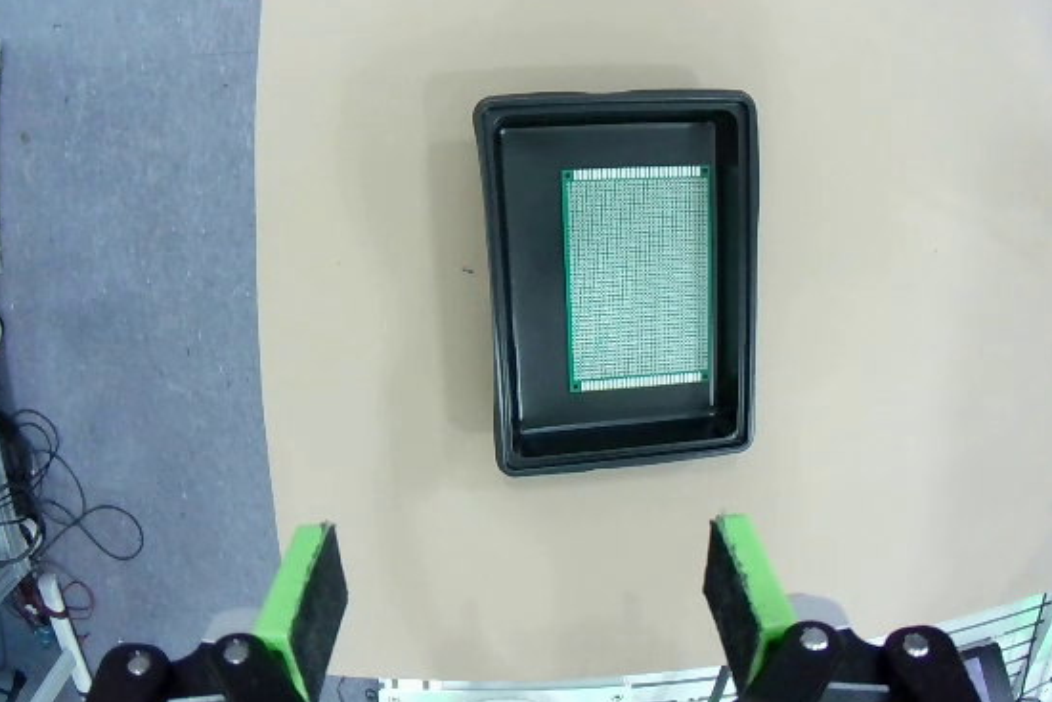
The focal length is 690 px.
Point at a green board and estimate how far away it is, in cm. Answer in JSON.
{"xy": [635, 222], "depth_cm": 35.2}
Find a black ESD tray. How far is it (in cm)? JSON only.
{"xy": [551, 429], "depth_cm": 37.5}
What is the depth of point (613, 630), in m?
0.416
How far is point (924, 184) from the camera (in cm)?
36.3
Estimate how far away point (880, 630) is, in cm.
44.2
